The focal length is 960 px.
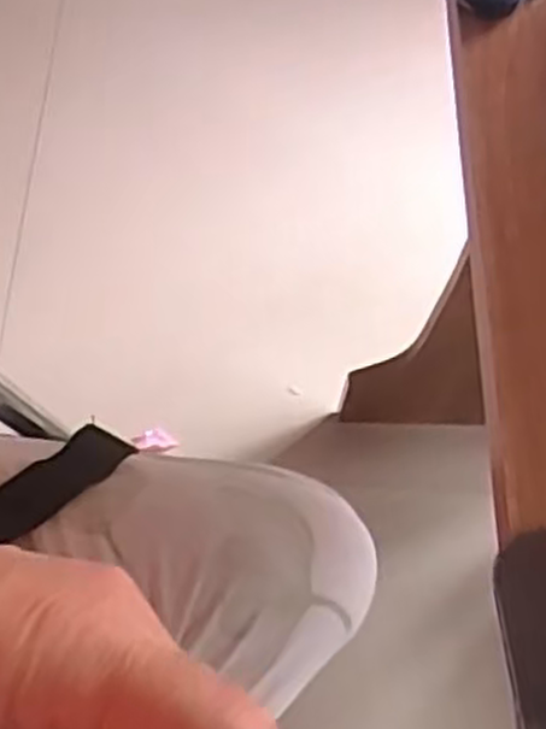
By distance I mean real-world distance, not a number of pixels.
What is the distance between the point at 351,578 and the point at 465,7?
31.8 cm

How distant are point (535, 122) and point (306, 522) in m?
0.268

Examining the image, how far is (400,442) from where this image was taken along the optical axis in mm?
1038

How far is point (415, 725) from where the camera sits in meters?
0.947

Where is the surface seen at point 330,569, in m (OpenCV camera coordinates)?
(0.033, 0.115, 0.538)

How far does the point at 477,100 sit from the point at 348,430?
27.72 inches

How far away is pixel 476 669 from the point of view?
95.5 cm

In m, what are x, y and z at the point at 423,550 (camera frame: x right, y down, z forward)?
(0.157, 0.193, 0.998)

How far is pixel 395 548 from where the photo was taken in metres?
1.003

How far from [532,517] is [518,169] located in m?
0.132

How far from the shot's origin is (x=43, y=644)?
19.7cm

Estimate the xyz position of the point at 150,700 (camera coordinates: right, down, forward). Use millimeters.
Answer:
(-24, 66, 188)

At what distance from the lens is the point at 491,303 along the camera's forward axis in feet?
1.063

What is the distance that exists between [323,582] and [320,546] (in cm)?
2.0

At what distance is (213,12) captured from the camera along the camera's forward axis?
1457mm

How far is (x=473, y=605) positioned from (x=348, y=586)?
1.542 ft

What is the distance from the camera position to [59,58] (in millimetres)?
1532

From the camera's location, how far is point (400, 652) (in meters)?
0.973
